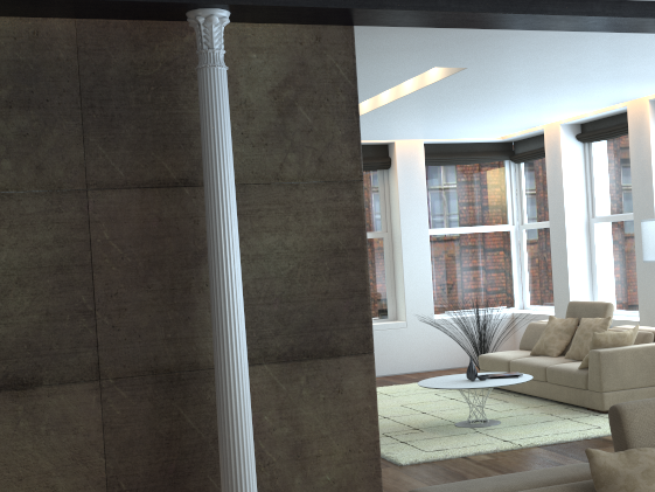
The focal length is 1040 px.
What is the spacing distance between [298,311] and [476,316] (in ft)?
21.8

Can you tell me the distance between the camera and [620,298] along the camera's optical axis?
11860 millimetres

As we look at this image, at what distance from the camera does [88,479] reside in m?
5.54

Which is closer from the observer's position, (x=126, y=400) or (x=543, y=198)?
(x=126, y=400)

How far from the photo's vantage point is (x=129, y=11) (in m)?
5.45

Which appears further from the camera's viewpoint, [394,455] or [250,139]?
[394,455]

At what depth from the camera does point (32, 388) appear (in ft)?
18.0

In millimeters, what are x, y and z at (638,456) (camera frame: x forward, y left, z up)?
(3686, -1133, -768)

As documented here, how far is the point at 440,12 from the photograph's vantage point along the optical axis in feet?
18.9

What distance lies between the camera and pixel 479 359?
11439 millimetres

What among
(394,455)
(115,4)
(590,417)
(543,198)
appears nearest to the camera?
(115,4)

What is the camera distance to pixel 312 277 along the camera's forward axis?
593cm

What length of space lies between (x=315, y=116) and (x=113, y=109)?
3.64 feet

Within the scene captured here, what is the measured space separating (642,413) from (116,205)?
3.03 meters

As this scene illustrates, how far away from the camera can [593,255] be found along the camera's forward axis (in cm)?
1237

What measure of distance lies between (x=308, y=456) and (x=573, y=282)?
7.20 metres

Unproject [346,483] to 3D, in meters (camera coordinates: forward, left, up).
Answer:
(5.95, -0.11, -1.37)

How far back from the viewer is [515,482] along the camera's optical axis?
12.4 ft

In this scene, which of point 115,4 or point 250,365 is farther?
point 250,365

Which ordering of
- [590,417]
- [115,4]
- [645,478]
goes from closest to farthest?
1. [645,478]
2. [115,4]
3. [590,417]

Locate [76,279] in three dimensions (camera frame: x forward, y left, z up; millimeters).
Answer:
(5553, 1306, -179)

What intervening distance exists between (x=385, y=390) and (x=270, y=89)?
251 inches

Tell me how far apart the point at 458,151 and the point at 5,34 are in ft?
29.8
